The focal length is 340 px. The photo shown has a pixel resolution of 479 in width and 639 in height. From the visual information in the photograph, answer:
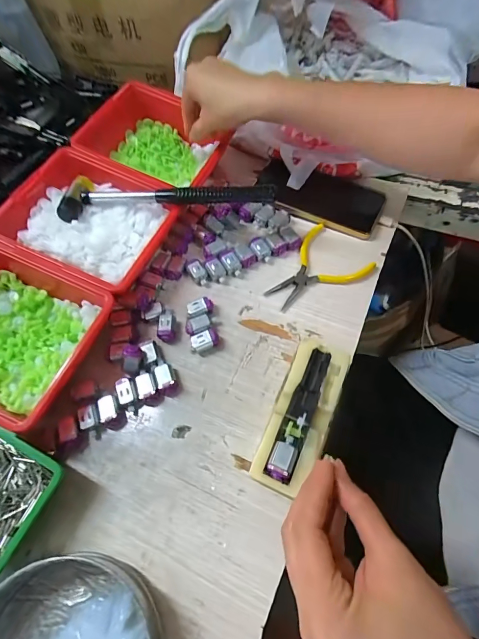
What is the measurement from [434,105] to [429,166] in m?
0.053

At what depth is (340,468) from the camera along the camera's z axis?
225mm

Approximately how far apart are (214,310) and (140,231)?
12.3 centimetres

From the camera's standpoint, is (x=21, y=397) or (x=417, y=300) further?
(x=417, y=300)

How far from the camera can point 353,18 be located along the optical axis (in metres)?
0.475

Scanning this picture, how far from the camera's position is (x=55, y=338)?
344 mm

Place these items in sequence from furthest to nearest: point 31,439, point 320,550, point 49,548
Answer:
point 31,439 → point 49,548 → point 320,550

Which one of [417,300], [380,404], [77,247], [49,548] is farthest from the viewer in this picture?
[417,300]

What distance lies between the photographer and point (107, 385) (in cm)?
34.0

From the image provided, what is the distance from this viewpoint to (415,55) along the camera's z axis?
0.437 metres

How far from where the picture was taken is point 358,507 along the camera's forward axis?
0.206 metres

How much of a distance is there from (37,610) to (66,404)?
160 millimetres

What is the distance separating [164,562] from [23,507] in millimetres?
124

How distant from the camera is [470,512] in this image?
0.297 m

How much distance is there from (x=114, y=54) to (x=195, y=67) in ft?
0.803

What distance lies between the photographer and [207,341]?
0.345 m

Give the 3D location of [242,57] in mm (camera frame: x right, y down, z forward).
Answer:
(4, -382, 494)

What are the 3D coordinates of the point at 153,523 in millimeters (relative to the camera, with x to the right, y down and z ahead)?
(-73, 174, 290)

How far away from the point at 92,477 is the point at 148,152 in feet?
1.336

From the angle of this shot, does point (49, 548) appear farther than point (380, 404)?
No

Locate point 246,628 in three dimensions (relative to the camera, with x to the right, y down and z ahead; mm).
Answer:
(5, 233, 255)

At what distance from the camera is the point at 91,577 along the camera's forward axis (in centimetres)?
27.2

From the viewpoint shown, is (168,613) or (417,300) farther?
(417,300)
